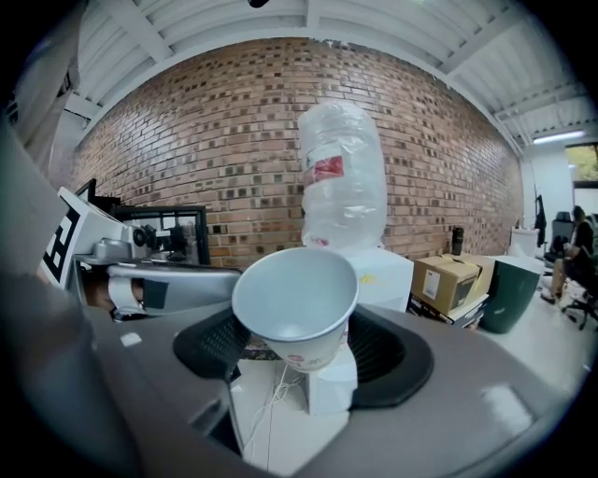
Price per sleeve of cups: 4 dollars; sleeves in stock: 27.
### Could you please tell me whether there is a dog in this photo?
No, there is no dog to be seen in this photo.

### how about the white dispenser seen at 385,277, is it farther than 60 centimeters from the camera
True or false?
False

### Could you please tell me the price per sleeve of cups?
The price per sleeve of cups is 4 dollars.

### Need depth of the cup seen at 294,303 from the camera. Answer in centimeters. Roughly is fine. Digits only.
10

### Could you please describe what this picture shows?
A gripper holds a light-coloured cup in an indoor space with a brick wall, where a large plastic-wrapped bottle sits on a white unit near some boxes and other items.

